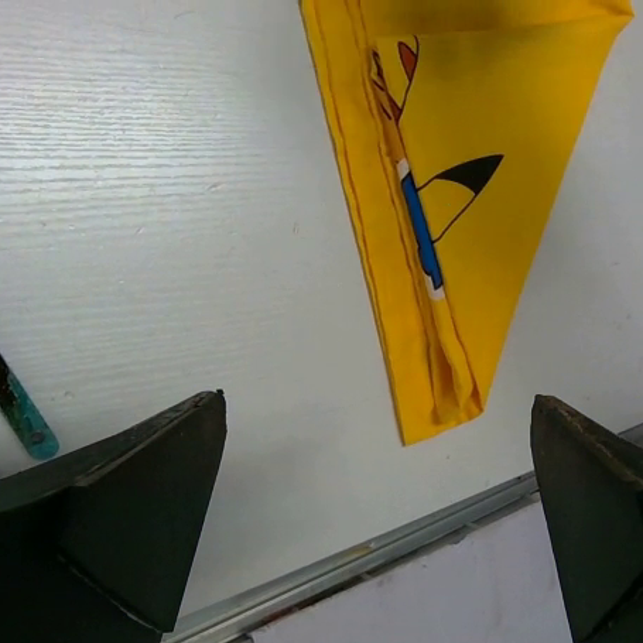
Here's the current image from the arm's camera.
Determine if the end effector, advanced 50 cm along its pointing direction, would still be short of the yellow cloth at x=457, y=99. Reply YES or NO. NO
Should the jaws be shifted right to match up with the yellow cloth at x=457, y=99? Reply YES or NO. YES
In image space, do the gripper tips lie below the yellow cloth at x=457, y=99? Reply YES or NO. YES
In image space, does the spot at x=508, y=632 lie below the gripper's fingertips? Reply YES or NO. YES
